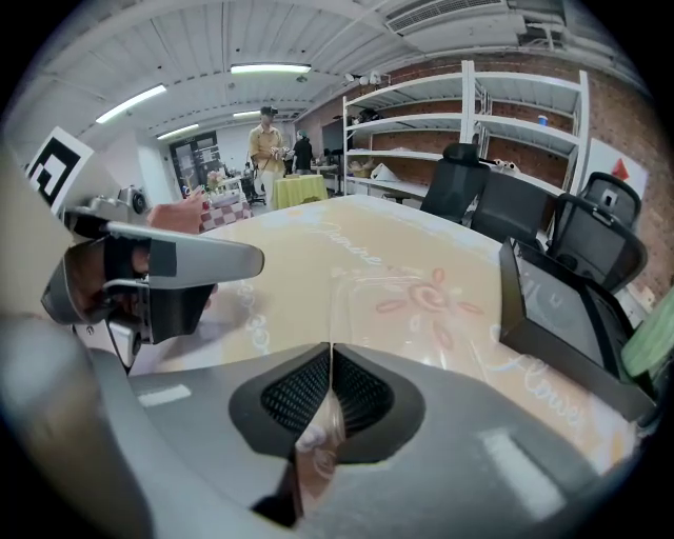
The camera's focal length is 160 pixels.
more distant: point <458, 287> or point <387, 138>: point <387, 138>
point <296, 238> depth (from camera): 0.267 meters
proximity winner point <393, 308> vs point <357, 343>: point <357, 343>
estimated depth of point <242, 290>: 0.170 meters
sensor-to-point <474, 303> distance: 0.136 meters
real distance point <387, 138> to point <458, 287>: 3.075 meters
